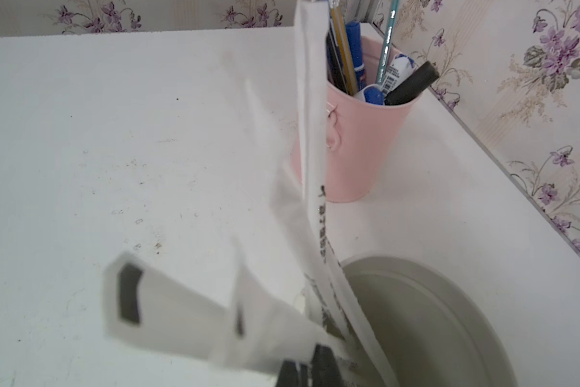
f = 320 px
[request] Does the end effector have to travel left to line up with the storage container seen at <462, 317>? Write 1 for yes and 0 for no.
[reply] 0
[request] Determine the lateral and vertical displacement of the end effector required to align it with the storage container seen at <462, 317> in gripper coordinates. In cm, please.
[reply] 7.8 centimeters to the right and 4.0 centimeters down
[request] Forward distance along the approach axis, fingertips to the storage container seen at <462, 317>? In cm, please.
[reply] 5.3 centimeters
